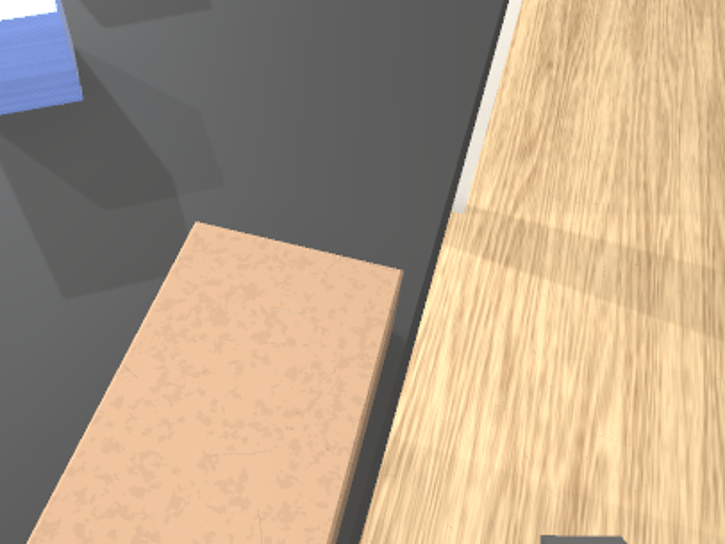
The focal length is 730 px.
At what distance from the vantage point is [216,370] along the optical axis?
0.166m

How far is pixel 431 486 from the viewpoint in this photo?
83.5 cm

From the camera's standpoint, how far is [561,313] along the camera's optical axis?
1001 mm

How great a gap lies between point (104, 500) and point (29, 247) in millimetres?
104

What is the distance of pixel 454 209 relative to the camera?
109.7 cm

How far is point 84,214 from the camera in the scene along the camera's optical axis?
8.99 inches

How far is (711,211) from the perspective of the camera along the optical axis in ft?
3.744

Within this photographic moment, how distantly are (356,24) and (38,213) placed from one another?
15.3 cm

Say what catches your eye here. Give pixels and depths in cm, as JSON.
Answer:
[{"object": "box", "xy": [202, 482], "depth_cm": 15.0}, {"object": "cube", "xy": [9, 38], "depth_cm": 23.4}]

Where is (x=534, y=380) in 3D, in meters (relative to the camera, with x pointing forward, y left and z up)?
(0.932, -0.212, -0.135)

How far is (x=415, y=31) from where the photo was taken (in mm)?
304

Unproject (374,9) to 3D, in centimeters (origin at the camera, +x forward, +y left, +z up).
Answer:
(31.2, -0.5, 11.2)

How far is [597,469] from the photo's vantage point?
0.865 metres

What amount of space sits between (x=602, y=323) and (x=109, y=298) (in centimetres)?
87.9
